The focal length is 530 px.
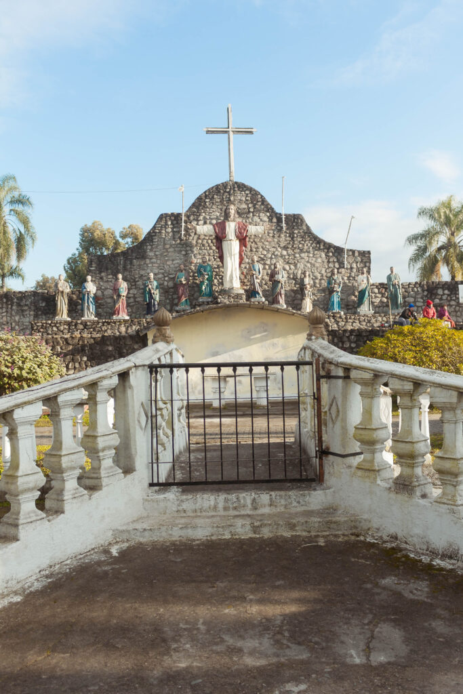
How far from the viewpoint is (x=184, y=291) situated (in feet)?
77.4

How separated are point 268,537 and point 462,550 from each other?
1.23 m

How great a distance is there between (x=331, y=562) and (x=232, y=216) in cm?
1928

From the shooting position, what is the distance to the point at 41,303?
23.7m

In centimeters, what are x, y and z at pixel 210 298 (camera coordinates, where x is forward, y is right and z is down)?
(2312, -91, -210)

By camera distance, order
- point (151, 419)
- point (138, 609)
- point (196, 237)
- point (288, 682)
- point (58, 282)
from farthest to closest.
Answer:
point (196, 237)
point (58, 282)
point (151, 419)
point (138, 609)
point (288, 682)

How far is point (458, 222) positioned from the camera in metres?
30.2

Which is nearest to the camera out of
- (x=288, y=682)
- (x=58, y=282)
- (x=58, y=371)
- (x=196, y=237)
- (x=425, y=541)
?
(x=288, y=682)

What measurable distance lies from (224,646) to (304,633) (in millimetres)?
366

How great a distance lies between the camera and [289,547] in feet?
11.4

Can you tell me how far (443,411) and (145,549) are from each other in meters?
2.08

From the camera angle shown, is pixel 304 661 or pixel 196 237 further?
pixel 196 237

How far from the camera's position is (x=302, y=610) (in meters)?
2.60

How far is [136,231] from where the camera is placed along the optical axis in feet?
134

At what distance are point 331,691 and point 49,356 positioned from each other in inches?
542

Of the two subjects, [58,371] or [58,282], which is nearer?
[58,371]

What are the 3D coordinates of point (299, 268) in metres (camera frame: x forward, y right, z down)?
(26.14, 3.35, -3.83)

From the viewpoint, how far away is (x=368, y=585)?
2850 mm

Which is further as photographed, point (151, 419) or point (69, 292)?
point (69, 292)

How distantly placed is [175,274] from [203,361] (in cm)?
1048

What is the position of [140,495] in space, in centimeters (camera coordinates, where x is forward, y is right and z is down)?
(398, -68, 111)

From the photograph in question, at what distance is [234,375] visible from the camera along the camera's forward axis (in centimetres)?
449

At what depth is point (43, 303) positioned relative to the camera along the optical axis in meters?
23.7
